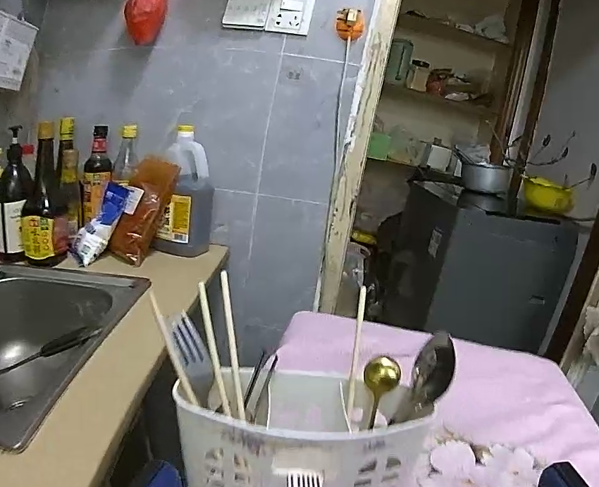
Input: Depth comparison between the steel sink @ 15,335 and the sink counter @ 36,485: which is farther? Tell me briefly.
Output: the steel sink
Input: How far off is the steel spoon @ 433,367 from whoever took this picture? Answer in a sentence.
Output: I'd estimate 293 millimetres.
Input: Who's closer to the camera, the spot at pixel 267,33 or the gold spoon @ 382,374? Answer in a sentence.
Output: Pretty sure it's the gold spoon @ 382,374.
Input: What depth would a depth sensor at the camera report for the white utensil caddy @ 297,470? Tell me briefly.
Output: Looks like 259 millimetres.
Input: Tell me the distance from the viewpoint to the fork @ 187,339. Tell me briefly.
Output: 301 millimetres or so.
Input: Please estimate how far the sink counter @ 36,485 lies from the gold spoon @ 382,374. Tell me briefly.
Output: About 318 millimetres, straight-line.
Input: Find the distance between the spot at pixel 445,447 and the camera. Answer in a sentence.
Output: It's about 407 millimetres away.
